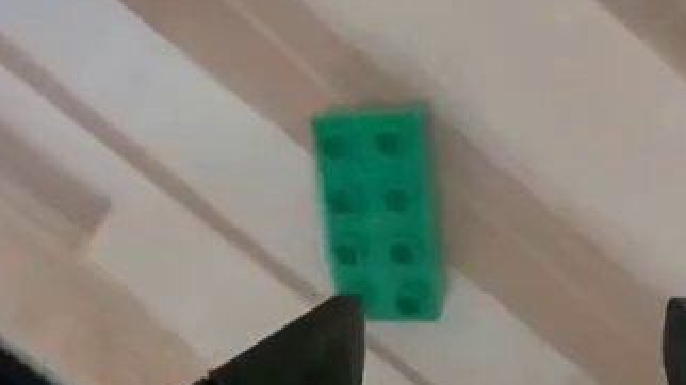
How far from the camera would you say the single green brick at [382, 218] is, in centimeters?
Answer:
20.5 centimeters
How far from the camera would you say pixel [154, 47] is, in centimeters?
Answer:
24.0 centimeters
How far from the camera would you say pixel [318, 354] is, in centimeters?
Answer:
8.4 centimeters
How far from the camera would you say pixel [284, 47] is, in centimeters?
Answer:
22.5 centimeters
